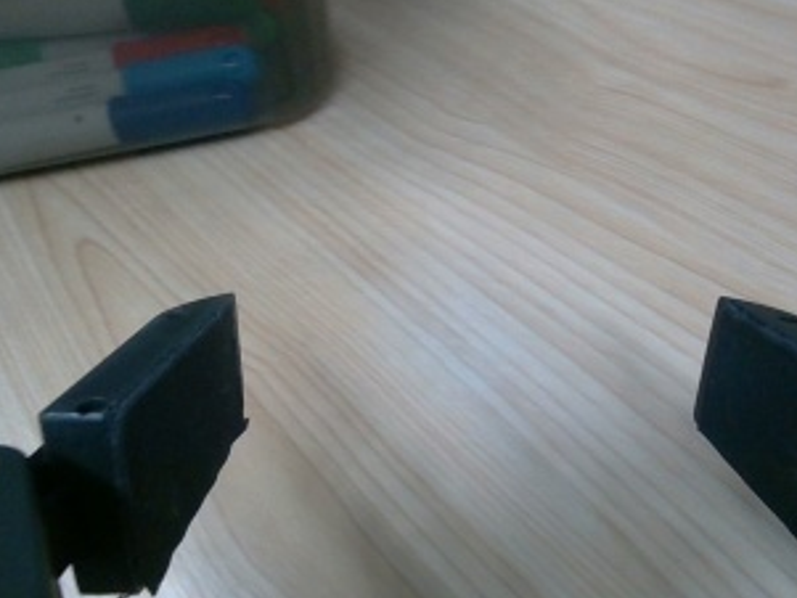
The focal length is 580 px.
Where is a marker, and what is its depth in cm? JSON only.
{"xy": [146, 120], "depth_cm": 19.9}
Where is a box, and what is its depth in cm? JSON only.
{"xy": [17, 78], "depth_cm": 20.8}
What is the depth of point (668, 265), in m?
0.163
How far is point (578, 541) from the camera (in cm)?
12.1
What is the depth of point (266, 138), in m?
0.210
